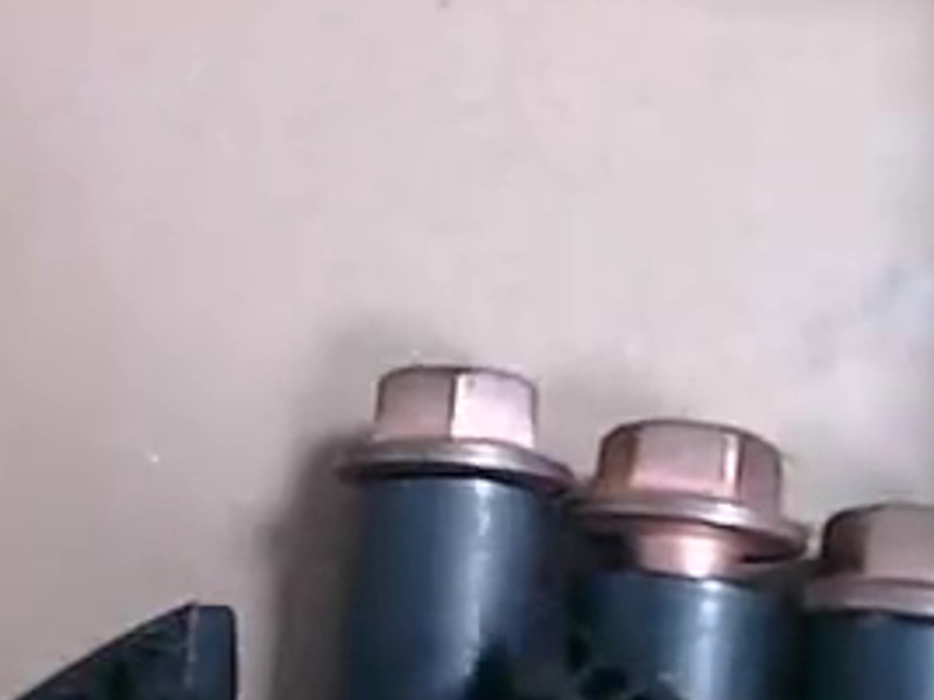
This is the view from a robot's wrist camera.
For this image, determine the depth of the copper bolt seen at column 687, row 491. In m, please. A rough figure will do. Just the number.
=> 0.13
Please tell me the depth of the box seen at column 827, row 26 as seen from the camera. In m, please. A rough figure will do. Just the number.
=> 0.16
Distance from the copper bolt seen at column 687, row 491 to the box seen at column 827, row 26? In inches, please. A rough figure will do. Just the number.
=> 2
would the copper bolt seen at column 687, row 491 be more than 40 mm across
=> no
